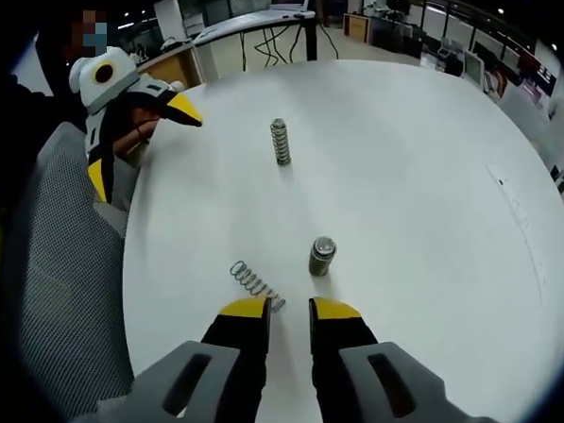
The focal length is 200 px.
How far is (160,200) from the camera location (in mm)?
223

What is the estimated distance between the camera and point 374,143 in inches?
9.25

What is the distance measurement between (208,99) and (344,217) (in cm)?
36.3

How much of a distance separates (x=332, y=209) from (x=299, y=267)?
6.6cm

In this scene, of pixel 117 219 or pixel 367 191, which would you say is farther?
pixel 117 219

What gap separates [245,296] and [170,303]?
7.9cm

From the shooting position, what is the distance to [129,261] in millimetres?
184

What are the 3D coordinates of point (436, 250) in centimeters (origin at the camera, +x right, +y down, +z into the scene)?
(15.6, 4.0, 15.5)

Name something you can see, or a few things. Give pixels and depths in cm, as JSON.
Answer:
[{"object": "loose spring", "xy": [254, 284], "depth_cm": 16.0}]

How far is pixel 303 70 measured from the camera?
0.384m

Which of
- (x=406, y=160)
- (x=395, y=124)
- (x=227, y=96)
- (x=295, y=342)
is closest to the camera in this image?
(x=295, y=342)

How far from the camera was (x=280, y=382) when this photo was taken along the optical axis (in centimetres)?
11.6

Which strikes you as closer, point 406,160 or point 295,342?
point 295,342

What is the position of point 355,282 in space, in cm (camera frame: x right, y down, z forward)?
(6.2, 6.0, 15.3)

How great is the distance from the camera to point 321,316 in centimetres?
8.3

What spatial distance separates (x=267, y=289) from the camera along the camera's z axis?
0.158m

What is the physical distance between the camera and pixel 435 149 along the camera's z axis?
0.735 feet

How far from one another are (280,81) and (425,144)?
306 millimetres
